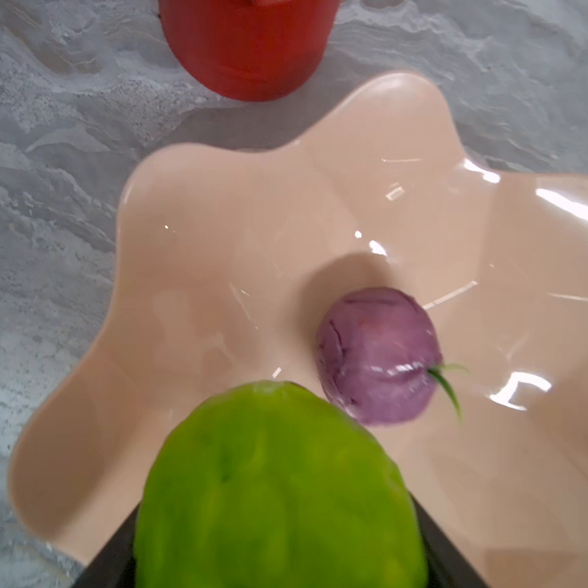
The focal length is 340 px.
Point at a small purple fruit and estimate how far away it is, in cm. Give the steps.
Pixel: (381, 361)
Edge pixels: (317, 363), (439, 349)
Span in the image = √((439 - 317)² + (363 - 349)²) = 123 px
Real span ≈ 4.9 cm
Distance from the camera = focal length × real span / span in the image = 340 × 4.9 / 123 = 13.5 cm
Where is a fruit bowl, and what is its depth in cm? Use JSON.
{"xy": [251, 235], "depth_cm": 15.6}
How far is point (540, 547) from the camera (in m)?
0.152
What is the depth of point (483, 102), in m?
0.208
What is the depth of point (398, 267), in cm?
17.2
